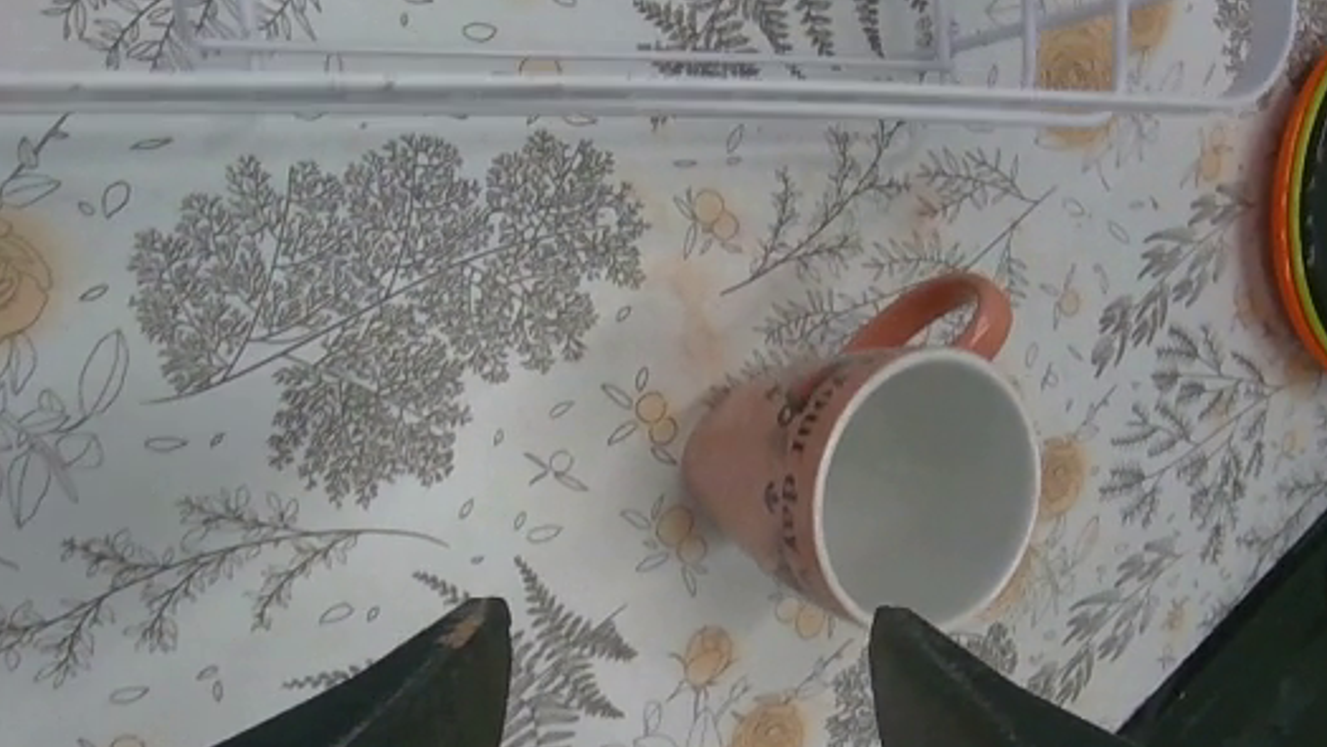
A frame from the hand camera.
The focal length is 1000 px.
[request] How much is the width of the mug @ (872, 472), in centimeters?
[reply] 7.5 centimeters or so.
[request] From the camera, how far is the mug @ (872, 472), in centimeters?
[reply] It's 27.3 centimeters away.
